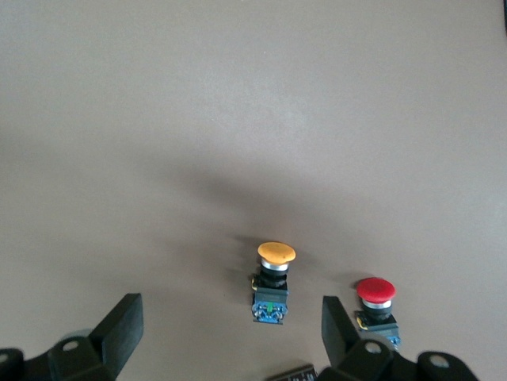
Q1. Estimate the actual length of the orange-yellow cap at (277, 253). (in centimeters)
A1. 3.7 cm.

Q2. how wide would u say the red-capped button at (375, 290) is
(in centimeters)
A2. 4.0 cm.

